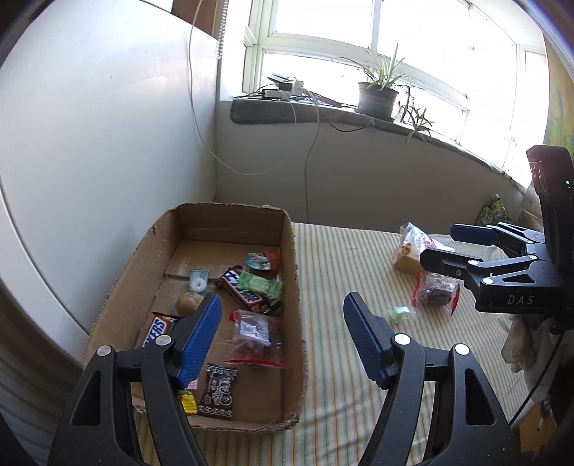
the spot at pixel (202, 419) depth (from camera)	12 cm
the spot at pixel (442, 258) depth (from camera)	13 cm
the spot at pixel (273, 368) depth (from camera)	18 cm
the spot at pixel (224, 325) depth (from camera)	22 cm
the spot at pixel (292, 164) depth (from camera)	66 cm
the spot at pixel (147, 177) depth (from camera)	30 cm
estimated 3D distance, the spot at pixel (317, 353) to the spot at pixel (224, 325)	10 cm
